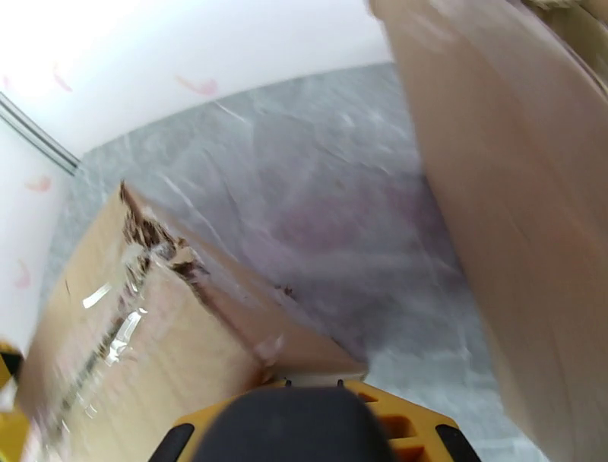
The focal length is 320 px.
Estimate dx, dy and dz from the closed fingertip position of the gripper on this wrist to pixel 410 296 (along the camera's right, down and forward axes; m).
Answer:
(0.073, 0.001, 0.146)

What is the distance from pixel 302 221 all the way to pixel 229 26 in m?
0.25

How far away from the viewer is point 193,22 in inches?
11.85

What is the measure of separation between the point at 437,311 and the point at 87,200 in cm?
53.9

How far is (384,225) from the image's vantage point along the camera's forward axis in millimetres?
267

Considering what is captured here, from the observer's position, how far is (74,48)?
0.30 m

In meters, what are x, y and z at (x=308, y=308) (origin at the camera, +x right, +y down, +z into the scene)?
(-0.004, 0.063, 0.258)

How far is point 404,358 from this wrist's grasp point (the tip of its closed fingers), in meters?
0.15

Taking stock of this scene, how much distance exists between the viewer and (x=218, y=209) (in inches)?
13.02

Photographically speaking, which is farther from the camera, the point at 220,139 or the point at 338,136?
the point at 220,139

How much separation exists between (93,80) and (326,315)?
0.48m

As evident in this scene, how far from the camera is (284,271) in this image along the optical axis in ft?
0.91

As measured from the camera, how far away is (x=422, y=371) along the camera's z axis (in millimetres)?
209

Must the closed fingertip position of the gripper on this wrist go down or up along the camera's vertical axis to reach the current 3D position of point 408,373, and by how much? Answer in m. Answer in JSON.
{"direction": "down", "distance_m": 0.056}

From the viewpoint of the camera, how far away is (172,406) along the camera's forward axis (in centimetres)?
8.8

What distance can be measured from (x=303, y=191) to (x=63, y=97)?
1.561ft

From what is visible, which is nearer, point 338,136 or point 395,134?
point 395,134

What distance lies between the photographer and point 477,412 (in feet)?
0.59

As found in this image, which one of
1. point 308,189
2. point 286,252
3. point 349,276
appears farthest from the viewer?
point 308,189

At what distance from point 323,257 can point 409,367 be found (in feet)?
0.38

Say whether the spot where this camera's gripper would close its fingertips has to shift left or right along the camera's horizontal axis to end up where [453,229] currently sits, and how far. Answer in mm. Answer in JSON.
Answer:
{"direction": "right", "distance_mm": 100}

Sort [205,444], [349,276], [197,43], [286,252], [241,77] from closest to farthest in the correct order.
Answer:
[205,444]
[349,276]
[286,252]
[197,43]
[241,77]

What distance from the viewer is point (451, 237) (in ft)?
0.77

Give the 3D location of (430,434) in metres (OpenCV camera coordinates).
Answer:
(0.027, 0.046, 0.057)

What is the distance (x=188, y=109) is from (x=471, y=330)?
459 mm

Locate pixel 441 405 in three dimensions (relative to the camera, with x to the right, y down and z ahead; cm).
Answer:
(9.4, 12.7, 19.4)

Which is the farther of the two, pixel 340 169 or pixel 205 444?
pixel 340 169
